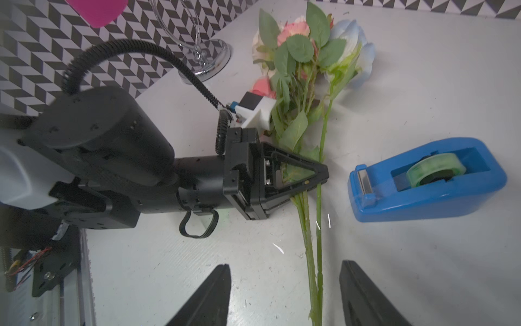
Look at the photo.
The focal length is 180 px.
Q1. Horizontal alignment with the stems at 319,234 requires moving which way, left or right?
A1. Right.

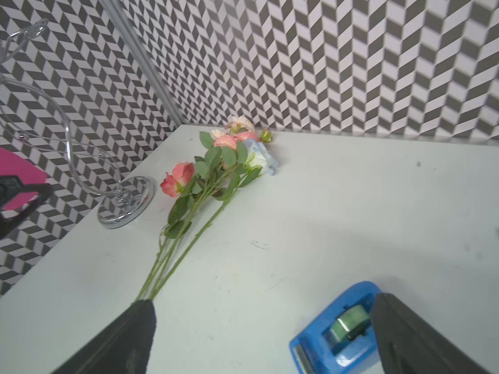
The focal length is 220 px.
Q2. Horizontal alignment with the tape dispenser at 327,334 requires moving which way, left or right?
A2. Right.

